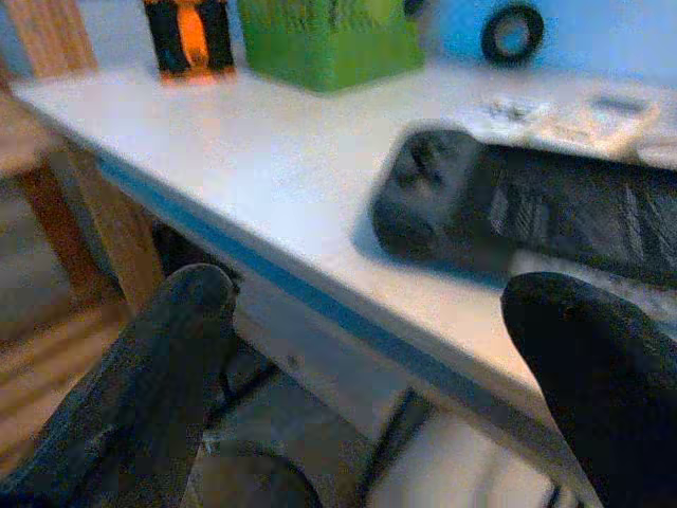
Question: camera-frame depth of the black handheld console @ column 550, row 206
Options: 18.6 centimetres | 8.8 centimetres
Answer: 18.6 centimetres

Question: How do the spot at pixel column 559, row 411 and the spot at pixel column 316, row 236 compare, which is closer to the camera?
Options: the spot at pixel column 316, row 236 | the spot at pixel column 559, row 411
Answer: the spot at pixel column 559, row 411

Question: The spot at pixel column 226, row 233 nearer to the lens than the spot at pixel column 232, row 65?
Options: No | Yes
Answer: Yes

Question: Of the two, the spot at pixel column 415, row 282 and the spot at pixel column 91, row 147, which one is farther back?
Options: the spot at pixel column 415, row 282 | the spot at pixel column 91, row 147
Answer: the spot at pixel column 91, row 147

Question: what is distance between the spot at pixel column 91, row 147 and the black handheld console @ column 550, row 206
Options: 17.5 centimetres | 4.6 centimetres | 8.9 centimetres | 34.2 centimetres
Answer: 34.2 centimetres

